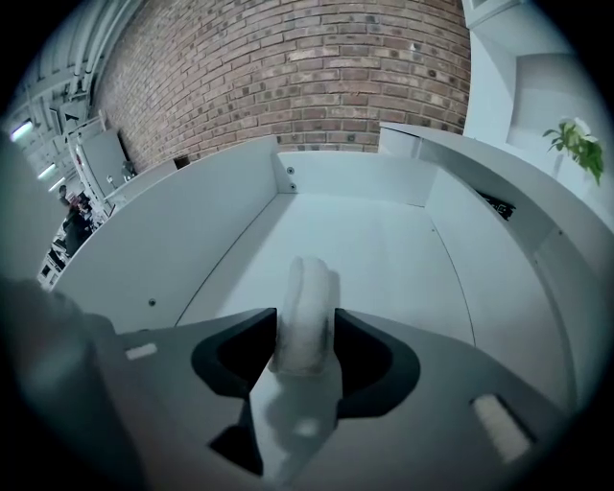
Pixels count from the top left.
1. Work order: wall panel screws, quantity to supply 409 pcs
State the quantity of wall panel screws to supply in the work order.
The work order calls for 409 pcs of wall panel screws.
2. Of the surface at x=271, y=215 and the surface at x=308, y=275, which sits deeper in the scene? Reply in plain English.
Measured from the camera, the farther of the surface at x=271, y=215 and the surface at x=308, y=275 is the surface at x=271, y=215.
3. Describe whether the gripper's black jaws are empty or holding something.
holding something
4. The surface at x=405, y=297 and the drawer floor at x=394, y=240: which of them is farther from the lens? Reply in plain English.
For the surface at x=405, y=297 versus the drawer floor at x=394, y=240, the deeper object is the drawer floor at x=394, y=240.
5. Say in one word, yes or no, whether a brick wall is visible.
Yes
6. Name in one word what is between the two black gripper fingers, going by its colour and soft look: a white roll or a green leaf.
Roll
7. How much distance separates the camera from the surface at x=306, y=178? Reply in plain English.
The camera sees the surface at x=306, y=178 at a depth of 10.2 inches.
